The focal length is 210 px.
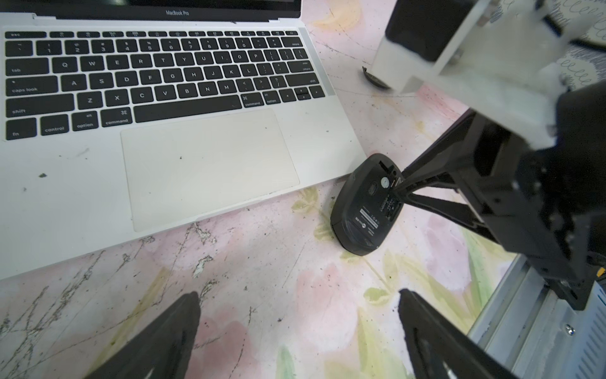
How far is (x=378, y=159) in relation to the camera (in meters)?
0.210

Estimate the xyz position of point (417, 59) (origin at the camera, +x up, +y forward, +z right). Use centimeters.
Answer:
(5.3, 9.7, 5.4)

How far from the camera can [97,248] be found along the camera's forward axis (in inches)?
5.78

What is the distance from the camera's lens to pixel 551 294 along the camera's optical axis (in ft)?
0.825

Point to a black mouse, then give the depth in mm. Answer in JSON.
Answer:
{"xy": [364, 210], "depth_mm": 190}

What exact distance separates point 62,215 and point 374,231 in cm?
23.8

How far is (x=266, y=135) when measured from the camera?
0.213 metres

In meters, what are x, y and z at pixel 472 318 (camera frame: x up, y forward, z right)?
(-0.128, 0.216, 0.176)

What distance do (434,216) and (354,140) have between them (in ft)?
0.412

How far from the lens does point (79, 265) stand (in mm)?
148

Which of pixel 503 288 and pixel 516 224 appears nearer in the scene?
pixel 516 224

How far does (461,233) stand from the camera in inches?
9.83

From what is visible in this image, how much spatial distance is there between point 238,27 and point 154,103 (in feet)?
0.437

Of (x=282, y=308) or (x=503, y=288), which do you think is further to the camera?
(x=503, y=288)

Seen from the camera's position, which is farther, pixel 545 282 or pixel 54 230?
pixel 545 282

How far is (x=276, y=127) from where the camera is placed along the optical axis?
21.9 centimetres

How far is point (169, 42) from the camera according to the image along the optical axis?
0.219 meters

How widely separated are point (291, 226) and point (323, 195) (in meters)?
0.047

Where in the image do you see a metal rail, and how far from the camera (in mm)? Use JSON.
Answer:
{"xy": [537, 327], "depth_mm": 231}
